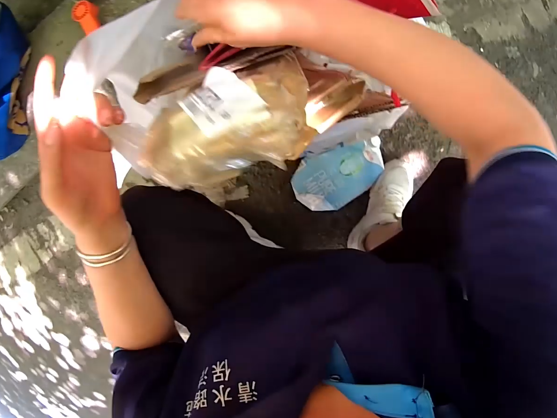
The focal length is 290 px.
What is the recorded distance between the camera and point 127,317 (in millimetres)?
268

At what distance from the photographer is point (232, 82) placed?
0.545ft

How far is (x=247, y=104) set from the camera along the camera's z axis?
0.509ft

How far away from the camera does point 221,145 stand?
15.2 cm

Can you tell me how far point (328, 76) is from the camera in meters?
0.27

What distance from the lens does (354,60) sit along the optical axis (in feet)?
0.66

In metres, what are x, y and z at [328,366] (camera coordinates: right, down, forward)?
(0.036, 0.124, 0.199)

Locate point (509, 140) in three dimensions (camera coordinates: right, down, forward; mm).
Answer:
(180, -52, 169)

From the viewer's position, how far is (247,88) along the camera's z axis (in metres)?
0.16

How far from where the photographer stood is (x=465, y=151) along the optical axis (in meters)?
0.18

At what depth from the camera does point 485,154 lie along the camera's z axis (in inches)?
6.95

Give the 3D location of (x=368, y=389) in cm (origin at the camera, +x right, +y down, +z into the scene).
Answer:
(5.3, 11.6, 15.1)
